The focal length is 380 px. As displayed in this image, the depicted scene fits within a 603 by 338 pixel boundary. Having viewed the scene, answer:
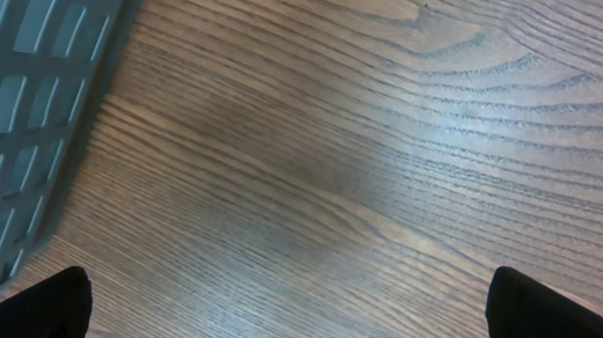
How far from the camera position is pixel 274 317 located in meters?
0.26

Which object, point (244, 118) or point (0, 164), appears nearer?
point (0, 164)

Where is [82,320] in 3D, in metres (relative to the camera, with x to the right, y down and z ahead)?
(-0.055, 0.038, 0.092)

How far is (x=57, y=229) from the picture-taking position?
0.866ft

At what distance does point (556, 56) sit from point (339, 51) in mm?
125

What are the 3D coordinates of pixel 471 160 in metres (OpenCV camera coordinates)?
(0.103, -0.005, 0.233)

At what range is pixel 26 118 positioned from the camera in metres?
0.17

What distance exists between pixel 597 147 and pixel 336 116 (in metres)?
0.15

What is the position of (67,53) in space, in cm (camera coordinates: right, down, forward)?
(-11.4, -5.6, 17.5)

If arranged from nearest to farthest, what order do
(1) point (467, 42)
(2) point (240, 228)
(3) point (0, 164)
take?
1. (3) point (0, 164)
2. (1) point (467, 42)
3. (2) point (240, 228)

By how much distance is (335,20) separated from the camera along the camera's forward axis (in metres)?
0.23

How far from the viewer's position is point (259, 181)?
24.6cm

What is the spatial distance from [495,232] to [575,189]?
5.2 centimetres

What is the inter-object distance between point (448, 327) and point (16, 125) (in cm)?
26.9

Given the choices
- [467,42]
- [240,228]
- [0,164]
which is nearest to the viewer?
[0,164]

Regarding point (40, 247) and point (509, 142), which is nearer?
point (509, 142)

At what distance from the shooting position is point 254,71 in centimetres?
23.6

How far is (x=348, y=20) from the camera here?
0.23 metres

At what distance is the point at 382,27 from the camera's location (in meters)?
0.23

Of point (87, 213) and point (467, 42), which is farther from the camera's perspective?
point (87, 213)

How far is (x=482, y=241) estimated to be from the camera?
0.789 ft

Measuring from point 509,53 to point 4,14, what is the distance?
0.815 feet

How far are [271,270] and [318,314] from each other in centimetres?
4.3
